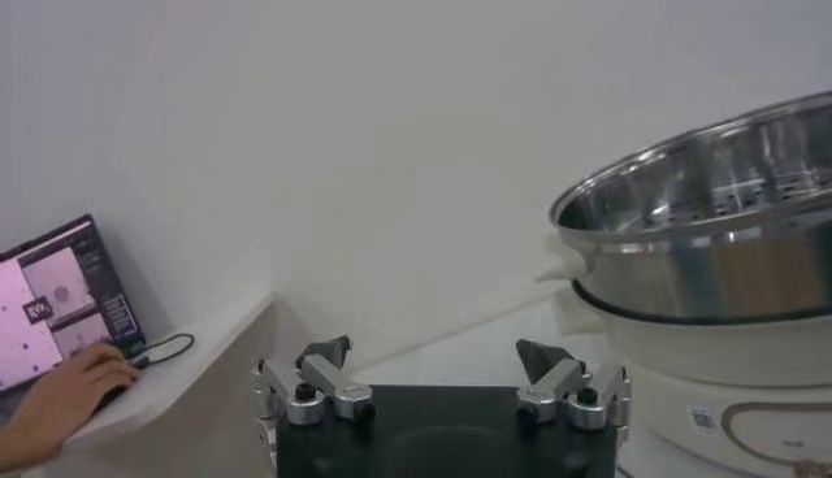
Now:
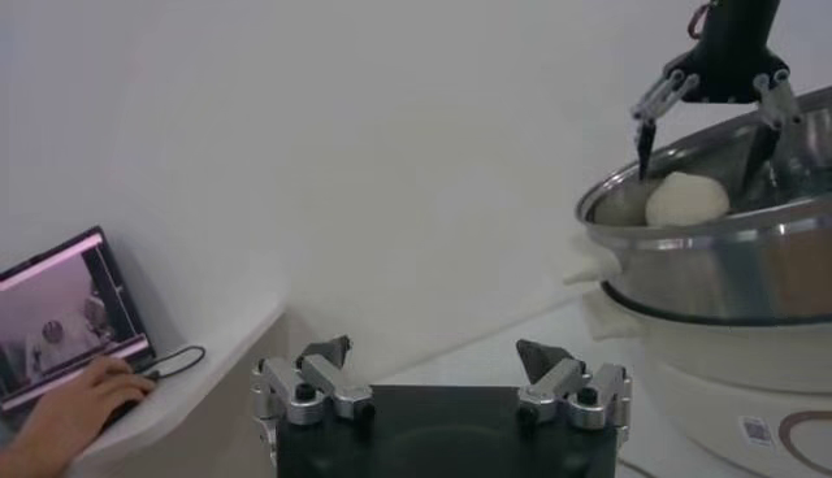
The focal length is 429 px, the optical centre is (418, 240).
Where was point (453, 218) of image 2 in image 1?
[438, 214]
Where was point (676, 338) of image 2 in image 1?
[634, 334]
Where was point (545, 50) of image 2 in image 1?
[530, 52]
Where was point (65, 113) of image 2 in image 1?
[55, 101]
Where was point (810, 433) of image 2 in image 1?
[750, 422]
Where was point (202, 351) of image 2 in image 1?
[191, 338]
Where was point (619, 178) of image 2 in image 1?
[592, 182]
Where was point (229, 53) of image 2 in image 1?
[220, 46]
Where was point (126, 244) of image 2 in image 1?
[117, 233]
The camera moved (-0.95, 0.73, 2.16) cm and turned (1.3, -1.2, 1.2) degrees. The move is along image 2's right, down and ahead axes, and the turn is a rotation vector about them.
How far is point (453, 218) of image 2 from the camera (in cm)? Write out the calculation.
Same point in image 1: (438, 214)
Lens distortion: small
Without the rotation = (438, 214) rotated by (-1.3, 1.2, -1.2) degrees = (447, 223)
Shift in x = 447 - 453 = -6 px, too small to triangulate
Estimated depth ≈ 71.0 cm
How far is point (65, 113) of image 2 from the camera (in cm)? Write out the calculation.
Same point in image 1: (55, 101)
Lens distortion: small
Without the rotation = (55, 101) rotated by (-1.3, 1.2, -1.2) degrees = (70, 121)
Shift in y = 121 - 113 = 8 px, too small to triangulate
Estimated depth ≈ 73.4 cm
